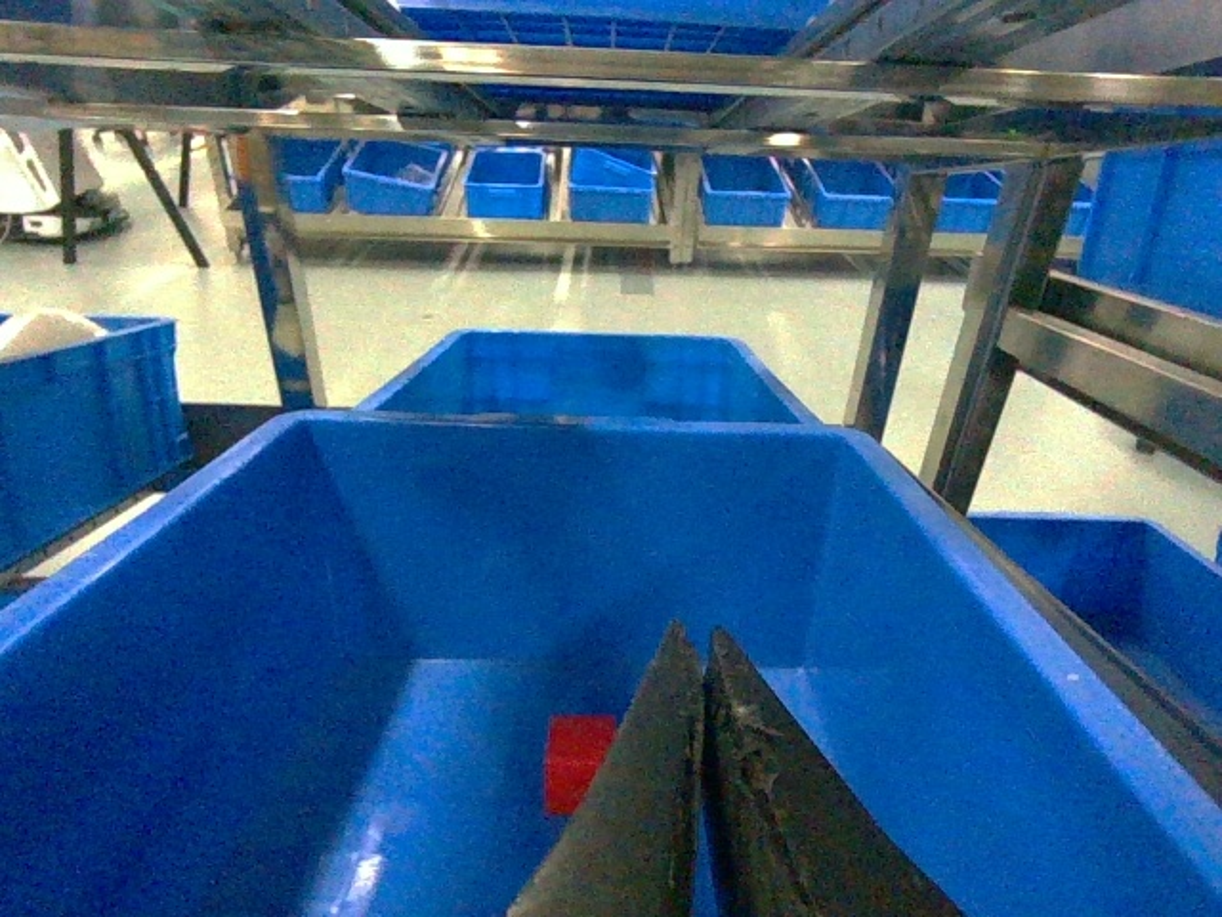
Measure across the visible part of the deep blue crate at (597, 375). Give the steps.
Actual size ≈ 33.9 cm
Edges: (404, 370), (778, 381)
Apparent size = √((778 − 404)² + (381 − 370)²) = 374 px
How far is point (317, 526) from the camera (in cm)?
46.0
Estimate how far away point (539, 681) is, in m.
0.497
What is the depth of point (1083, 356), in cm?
65.7
